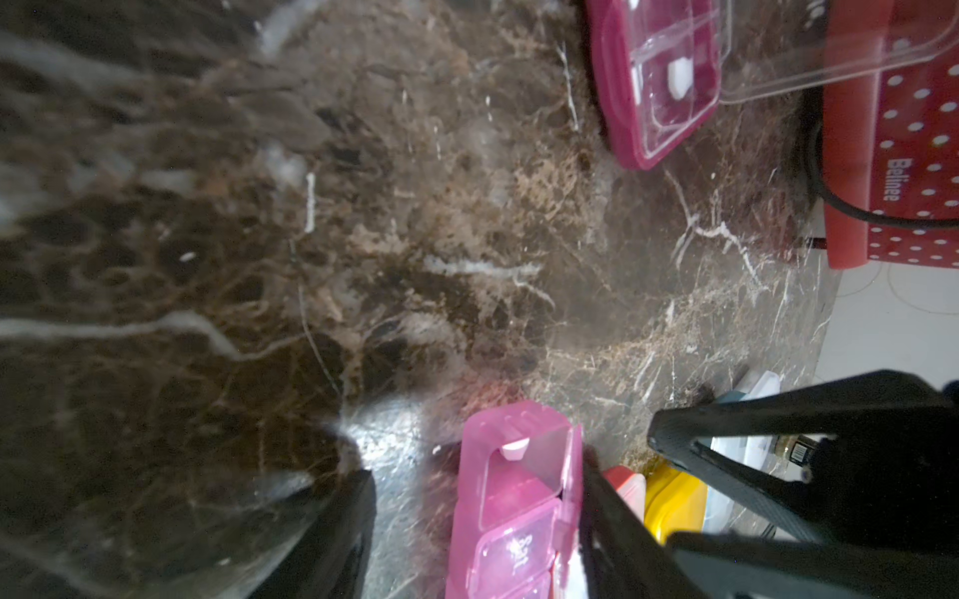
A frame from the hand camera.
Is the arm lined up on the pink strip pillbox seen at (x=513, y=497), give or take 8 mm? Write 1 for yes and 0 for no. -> 0
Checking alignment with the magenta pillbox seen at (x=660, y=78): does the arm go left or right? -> My answer: right.
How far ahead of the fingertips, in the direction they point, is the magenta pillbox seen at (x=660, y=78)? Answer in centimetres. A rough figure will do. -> 9 cm forward.
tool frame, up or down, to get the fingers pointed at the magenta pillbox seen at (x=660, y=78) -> Move up.
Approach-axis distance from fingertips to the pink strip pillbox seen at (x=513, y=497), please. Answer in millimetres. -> That'd be 7 mm.
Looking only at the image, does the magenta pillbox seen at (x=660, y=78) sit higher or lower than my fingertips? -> In the image, the magenta pillbox seen at (x=660, y=78) appears higher than the fingertips.
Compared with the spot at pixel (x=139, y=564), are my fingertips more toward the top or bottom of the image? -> The fingertips are nearer the top of the image than the spot at pixel (x=139, y=564).
